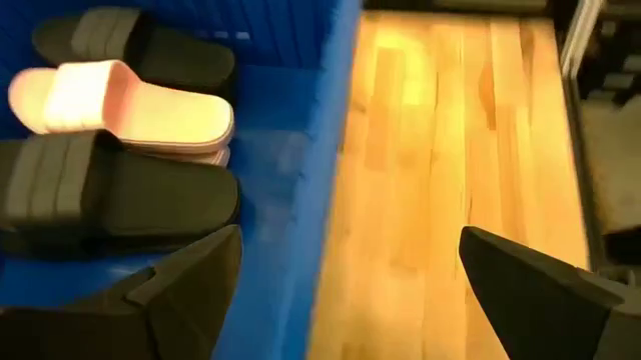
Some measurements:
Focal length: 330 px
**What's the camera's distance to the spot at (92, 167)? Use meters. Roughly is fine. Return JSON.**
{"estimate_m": 0.33}

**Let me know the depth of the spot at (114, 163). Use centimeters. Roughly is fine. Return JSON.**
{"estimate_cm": 35}

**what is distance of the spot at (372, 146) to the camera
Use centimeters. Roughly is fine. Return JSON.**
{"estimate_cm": 46}

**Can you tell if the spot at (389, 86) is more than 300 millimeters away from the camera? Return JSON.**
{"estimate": true}

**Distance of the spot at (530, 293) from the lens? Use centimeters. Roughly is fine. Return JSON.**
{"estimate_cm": 8}

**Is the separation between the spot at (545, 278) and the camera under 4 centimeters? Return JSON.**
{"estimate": false}

